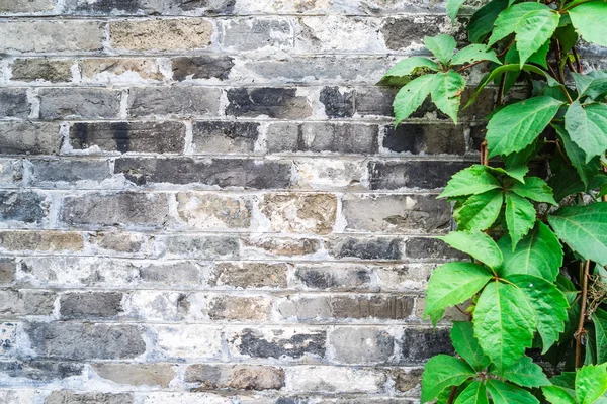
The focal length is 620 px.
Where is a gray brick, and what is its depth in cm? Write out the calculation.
Position in the image: (128, 136)
Edges: (70, 135), (184, 137)
Size in pixels = √((184 - 70)² + (137 - 135)²) = 114 px
Actual size ≈ 21.5 cm
Distance from the camera = focal length × actual size / size in pixels = 620 × 21.5 / 114 = 116.9 cm
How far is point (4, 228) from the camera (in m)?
1.179
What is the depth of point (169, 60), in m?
1.158
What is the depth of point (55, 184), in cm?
117.3
